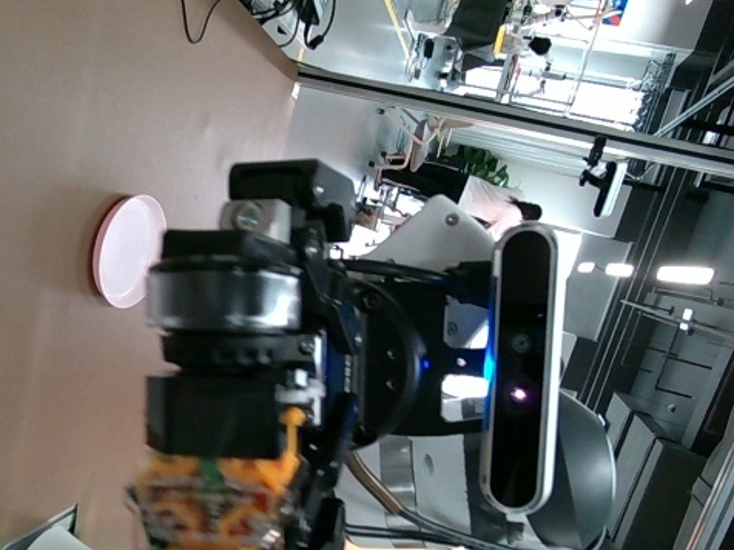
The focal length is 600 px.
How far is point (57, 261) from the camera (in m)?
0.841
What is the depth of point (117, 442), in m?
1.171
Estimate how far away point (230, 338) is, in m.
0.166
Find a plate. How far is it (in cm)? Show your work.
Location: (128, 239)
Endpoints: (113, 306), (141, 194)
Apparent span = sqrt((141 - 113)^2 + (306 - 194)^2) = 115 px
Real span ≈ 18.9 cm
Distance = focal length * real span / apparent span = 600 * 18.9 / 115 = 98.6 cm
